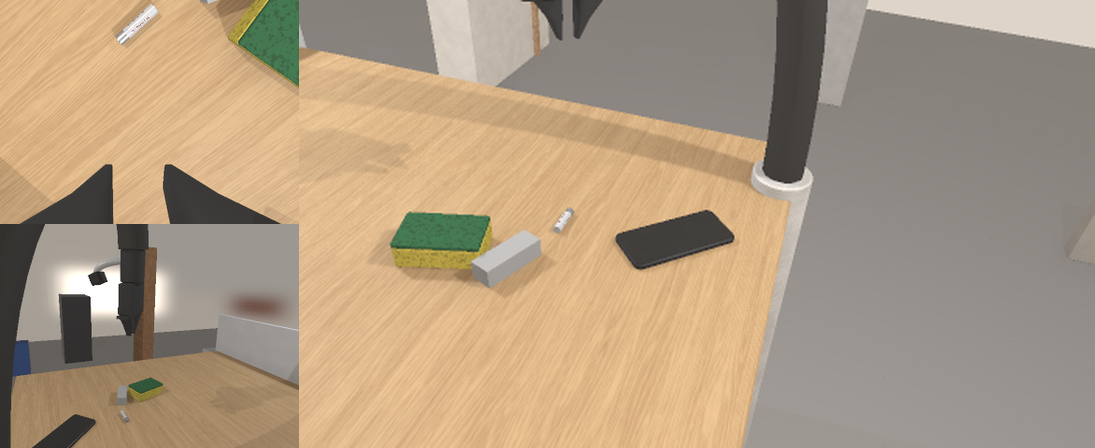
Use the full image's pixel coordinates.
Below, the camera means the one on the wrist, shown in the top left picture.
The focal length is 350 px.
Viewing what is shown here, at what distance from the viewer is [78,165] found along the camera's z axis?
377mm

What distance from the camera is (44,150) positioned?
36.5cm

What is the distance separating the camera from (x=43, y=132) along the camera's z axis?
0.36 m

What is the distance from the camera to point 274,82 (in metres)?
0.38

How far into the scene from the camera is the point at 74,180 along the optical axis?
0.38 m

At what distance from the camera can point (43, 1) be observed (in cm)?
31.2

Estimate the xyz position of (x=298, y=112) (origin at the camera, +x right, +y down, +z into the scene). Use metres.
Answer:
(0.156, 0.001, 0.391)

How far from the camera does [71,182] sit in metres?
0.38

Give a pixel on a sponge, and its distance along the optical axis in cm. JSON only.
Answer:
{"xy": [295, 36], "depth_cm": 32.5}

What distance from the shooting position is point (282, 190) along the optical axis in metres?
0.43

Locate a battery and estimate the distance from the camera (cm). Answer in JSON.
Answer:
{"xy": [137, 23], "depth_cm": 32.2}
